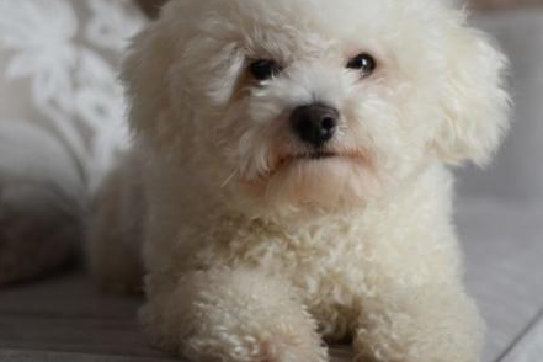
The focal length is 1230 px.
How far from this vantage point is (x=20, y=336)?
1163 millimetres

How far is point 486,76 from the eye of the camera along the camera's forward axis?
1128 millimetres

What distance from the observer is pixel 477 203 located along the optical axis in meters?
1.87

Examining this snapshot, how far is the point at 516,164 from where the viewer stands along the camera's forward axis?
6.28 feet

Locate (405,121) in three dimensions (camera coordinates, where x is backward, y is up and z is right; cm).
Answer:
(-107, 5, 12)

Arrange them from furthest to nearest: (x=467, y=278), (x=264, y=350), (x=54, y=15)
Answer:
1. (x=54, y=15)
2. (x=467, y=278)
3. (x=264, y=350)

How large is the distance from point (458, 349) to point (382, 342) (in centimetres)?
7

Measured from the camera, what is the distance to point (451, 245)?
119cm

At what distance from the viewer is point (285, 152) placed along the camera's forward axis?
3.36 feet

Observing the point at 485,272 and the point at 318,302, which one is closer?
the point at 318,302

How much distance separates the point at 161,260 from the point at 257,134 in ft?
0.68

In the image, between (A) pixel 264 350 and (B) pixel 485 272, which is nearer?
(A) pixel 264 350

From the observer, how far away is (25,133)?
1.55 m

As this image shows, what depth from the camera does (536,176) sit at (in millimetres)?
1923

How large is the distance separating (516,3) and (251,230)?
53.5 inches

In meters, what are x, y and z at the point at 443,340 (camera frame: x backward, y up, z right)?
(-1.00, -0.13, 0.14)

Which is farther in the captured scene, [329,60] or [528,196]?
[528,196]

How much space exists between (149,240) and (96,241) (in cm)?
23

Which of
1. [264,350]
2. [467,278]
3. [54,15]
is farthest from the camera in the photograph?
[54,15]

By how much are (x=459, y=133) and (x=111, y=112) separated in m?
0.66

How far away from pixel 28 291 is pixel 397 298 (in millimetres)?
537

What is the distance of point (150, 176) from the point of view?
4.02ft

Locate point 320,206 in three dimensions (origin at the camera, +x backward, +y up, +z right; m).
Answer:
(-1.07, -0.02, 0.04)
